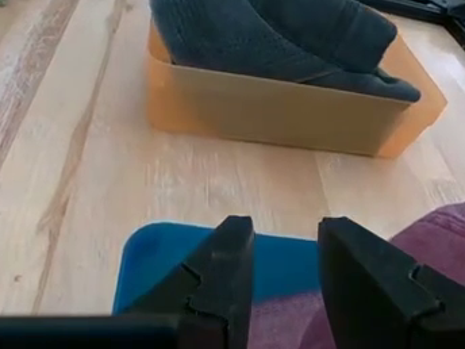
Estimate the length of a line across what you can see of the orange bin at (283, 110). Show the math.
Actual span ≈ 25.0 cm
Edge pixels: (147, 86), (446, 99)
Span in the image = √((446 - 147)² + (99 - 86)²) = 299 px
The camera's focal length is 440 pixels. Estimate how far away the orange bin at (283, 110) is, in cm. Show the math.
Distance from the camera = focal length × actual span / span in the image = 440 × 25.0 / 299 = 36.8 cm
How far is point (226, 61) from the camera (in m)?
0.34
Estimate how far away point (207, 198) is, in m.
0.31
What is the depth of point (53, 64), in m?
0.38
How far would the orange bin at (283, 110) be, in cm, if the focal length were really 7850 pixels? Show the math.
Distance from the camera = focal length × actual span / span in the image = 7850 × 25.0 / 299 = 656.4 cm
